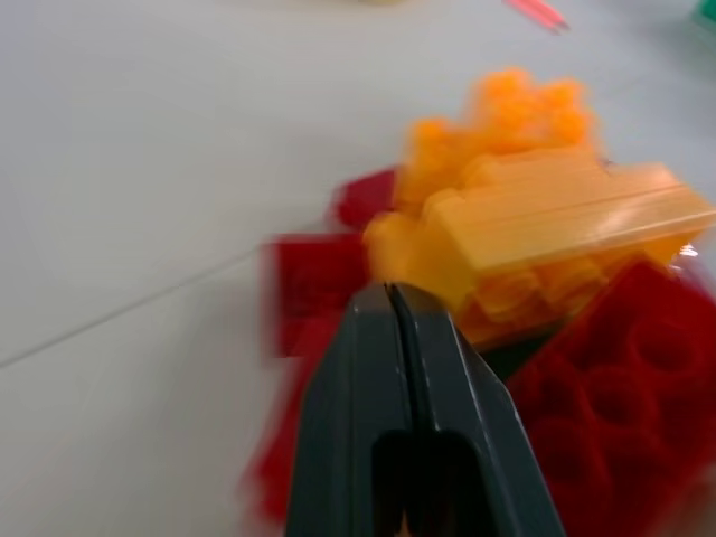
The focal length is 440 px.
<question>Point x=547, y=140 and the orange brick at pixel x=537, y=223: distance (millimeters)?</question>
<answer>Estimated: 36 millimetres.</answer>
<question>I'm trying to tell which is farther from the camera, the orange brick at pixel x=537, y=223 or point x=316, y=246.</question>
<answer>Point x=316, y=246 is deeper.</answer>
<question>Judging from the image, how far is point x=502, y=283 from point x=601, y=274 (millimeters)?</question>
<answer>Best guess: 28 millimetres.</answer>
<question>what is distance of point x=549, y=99 to the camera
Report lengths in millimeters.</question>
<answer>Estimated at 127 millimetres.</answer>
